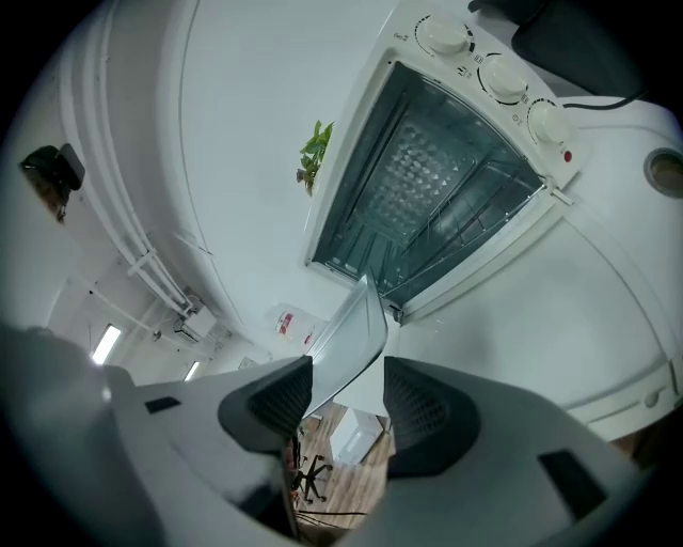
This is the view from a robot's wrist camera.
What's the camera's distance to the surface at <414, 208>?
approximately 15.9 in
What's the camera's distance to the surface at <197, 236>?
approximately 47.3 in
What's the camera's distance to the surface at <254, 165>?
approximately 23.7 in
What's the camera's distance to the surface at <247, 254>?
approximately 44.6 in
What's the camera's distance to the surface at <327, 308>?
approximately 49.9 in
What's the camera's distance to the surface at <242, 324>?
approximately 110.6 in
